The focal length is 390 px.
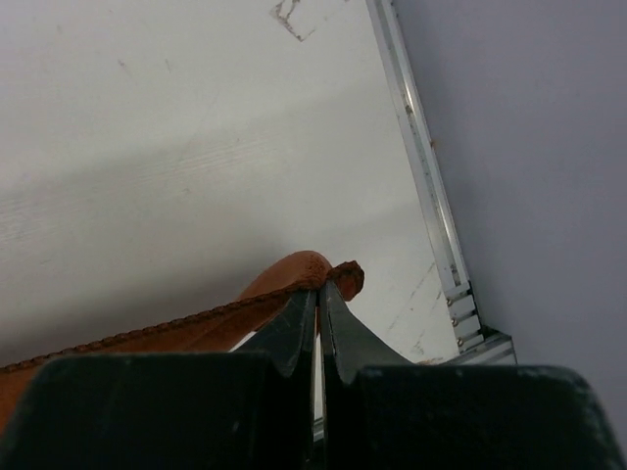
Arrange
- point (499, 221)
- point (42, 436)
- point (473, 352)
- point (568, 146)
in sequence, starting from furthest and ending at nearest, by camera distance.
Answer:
1. point (473, 352)
2. point (499, 221)
3. point (568, 146)
4. point (42, 436)

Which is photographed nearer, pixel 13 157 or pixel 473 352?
pixel 13 157

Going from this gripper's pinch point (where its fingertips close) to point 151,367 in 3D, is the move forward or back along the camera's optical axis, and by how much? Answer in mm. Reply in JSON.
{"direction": "back", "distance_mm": 116}

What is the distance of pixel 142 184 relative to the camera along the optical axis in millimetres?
387

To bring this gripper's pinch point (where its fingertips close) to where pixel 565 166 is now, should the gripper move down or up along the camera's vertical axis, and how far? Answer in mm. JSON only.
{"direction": "up", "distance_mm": 83}

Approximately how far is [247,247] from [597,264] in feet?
1.100

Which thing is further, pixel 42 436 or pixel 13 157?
pixel 13 157

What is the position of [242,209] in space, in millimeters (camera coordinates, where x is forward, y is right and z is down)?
(413, -84, -34)

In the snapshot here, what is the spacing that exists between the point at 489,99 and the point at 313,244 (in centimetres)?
23.6

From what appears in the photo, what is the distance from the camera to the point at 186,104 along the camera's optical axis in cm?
38.9

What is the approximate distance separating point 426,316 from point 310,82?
30.9 cm

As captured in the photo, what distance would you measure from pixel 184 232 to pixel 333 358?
359 mm

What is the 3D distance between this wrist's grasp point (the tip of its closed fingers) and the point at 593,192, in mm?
289

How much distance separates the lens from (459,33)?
1.274 feet

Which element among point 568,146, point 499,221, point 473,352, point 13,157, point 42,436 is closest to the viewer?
point 42,436

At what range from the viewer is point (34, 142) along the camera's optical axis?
361 millimetres

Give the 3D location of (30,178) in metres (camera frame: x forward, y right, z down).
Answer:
(0.363, -0.277, -0.060)

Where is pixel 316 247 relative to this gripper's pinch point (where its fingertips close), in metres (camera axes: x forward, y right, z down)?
(0.287, -0.004, -0.011)

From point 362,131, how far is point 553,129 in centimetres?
18.8

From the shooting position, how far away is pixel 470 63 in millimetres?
390

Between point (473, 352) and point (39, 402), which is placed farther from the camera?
point (473, 352)

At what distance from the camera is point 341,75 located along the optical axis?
16.67 inches

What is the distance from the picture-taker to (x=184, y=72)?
38.5cm

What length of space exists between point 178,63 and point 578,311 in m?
0.471

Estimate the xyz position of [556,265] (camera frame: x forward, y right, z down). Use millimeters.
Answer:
(384, 237, 25)

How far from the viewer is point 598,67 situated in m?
0.277

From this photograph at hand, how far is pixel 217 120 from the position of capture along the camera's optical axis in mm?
397
